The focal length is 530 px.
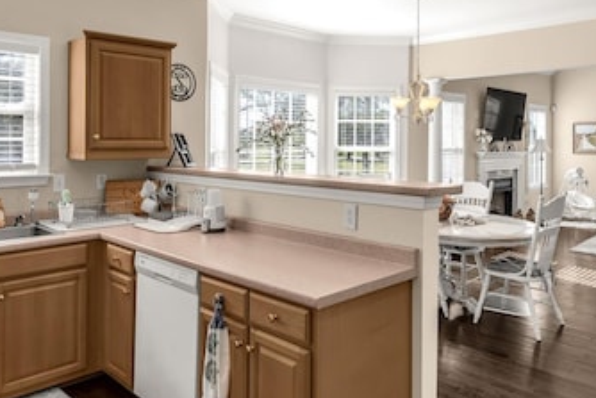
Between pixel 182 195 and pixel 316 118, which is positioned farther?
pixel 316 118

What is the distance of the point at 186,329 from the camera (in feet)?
8.62

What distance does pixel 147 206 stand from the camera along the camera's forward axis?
391 cm

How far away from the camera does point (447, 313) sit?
14.5ft

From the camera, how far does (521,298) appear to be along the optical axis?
4577 mm

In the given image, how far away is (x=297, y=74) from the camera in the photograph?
257 inches

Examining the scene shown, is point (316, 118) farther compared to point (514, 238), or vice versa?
point (316, 118)

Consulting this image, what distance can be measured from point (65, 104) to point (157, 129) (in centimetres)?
64

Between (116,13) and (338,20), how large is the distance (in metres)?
2.70

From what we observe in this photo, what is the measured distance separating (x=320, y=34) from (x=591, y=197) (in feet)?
19.8

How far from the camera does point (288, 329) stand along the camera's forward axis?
2.11 meters

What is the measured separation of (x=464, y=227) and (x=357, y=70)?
3.11 metres

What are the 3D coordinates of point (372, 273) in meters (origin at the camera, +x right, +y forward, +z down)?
(0.32, 2.29, 0.31)

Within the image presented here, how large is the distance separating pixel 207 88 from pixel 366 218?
2.68m

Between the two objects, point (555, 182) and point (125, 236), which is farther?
point (555, 182)

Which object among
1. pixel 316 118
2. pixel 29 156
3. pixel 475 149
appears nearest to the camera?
pixel 29 156

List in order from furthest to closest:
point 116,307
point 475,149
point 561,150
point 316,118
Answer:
point 561,150 → point 475,149 → point 316,118 → point 116,307

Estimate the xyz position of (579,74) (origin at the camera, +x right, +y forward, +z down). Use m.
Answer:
(5.23, 9.40, -2.32)

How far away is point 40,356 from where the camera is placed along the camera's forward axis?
10.4ft

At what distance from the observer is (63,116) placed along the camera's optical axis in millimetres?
3819

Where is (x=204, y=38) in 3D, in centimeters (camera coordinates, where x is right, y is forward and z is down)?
(-81, 458, -140)

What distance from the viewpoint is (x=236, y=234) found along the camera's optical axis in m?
3.23

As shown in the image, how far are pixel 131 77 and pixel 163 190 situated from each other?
86 centimetres
